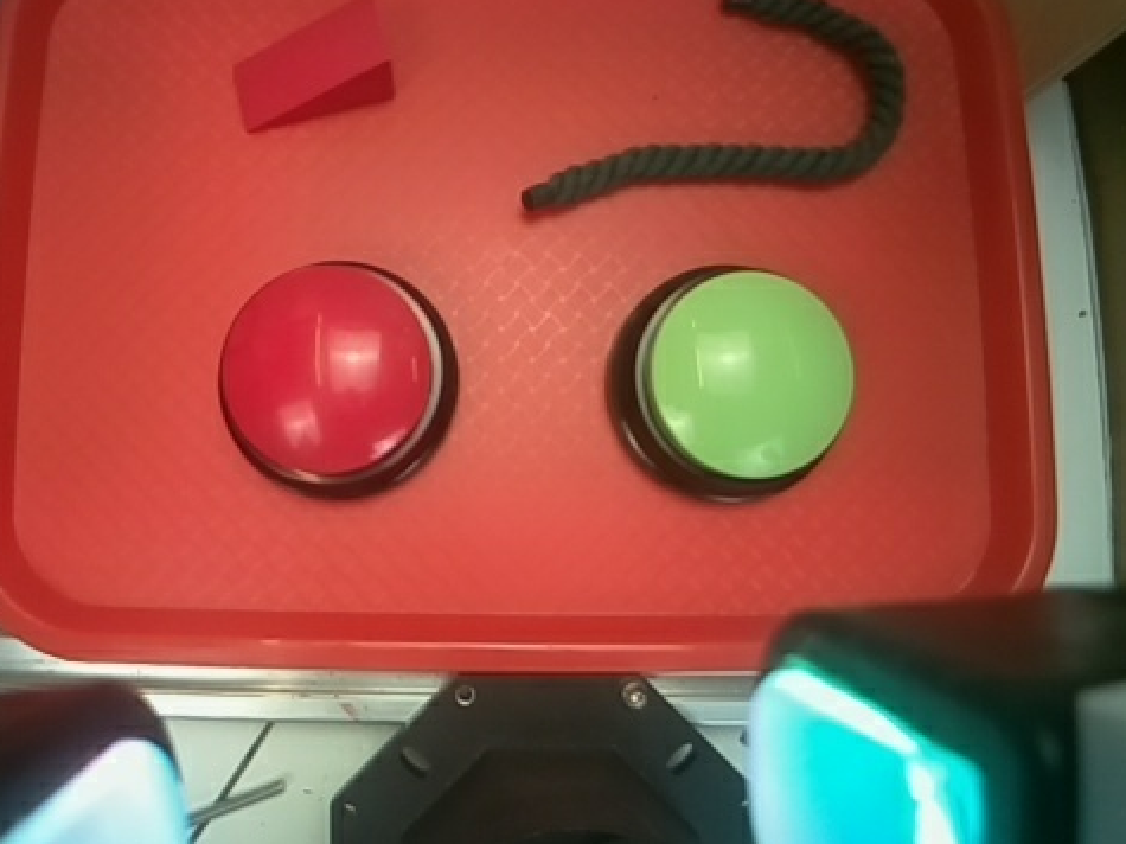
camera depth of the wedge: 29.2 cm.
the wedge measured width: 3.3 cm.
